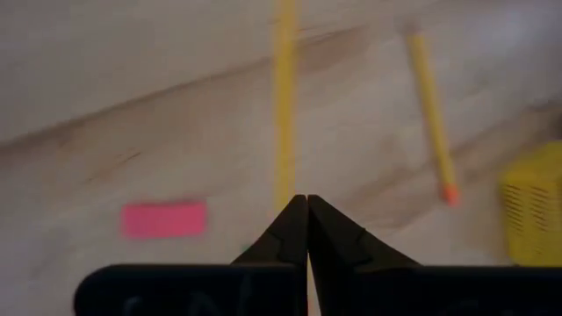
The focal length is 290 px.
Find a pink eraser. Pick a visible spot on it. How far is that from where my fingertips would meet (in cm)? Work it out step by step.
Where the fingertips would meet: pixel (309, 210), depth ≈ 11.0 cm
Pink eraser: pixel (151, 220), depth ≈ 17.8 cm
Forward = object depth - fingertip depth = 17.8 - 11.0 = 6.8 cm
Right of the fingertips ≈ -9.3 cm
Down from the fingertips ≈ 1.9 cm
Straight-line distance = √(forward² + right² + down²) = √(6.8² + (-9.3)² + 1.9²) = 11.7 cm
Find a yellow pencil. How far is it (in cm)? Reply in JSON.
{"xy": [416, 43], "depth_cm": 24.4}
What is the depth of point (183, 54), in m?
0.173
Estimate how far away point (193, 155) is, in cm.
18.5
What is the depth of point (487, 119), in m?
0.301
